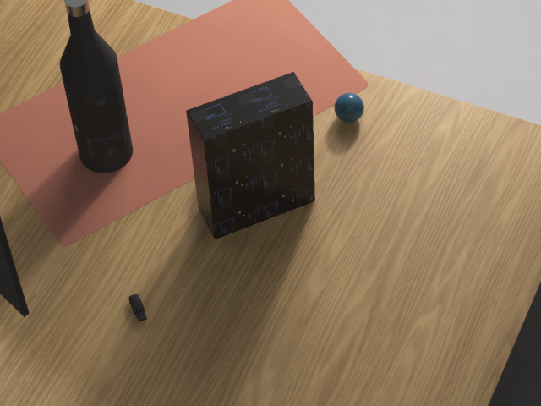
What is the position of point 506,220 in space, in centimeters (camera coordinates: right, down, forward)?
(31.9, 2.3, 201.3)

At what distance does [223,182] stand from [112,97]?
0.644 ft

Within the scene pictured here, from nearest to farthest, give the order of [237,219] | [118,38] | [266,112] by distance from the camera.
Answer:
1. [266,112]
2. [237,219]
3. [118,38]

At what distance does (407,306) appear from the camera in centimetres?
193.4

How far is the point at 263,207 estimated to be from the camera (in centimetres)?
200.5

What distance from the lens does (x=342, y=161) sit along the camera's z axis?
208.7 centimetres

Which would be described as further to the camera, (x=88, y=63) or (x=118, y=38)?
(x=118, y=38)

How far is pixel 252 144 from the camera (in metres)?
1.895

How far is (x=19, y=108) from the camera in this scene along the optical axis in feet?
7.125

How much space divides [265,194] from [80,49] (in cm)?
31.0

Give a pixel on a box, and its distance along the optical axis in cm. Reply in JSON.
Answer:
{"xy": [253, 154], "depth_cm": 191.1}

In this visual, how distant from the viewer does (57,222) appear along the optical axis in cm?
204.0

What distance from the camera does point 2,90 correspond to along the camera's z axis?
7.206 feet

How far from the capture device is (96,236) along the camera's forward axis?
202.4 centimetres

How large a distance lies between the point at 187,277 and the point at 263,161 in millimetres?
188

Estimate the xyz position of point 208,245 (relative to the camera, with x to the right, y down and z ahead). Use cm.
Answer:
(-8.4, 5.7, 200.6)

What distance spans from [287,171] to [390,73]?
1.484m

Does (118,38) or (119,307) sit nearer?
(119,307)

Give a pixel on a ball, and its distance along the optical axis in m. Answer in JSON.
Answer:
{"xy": [349, 107], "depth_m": 2.098}
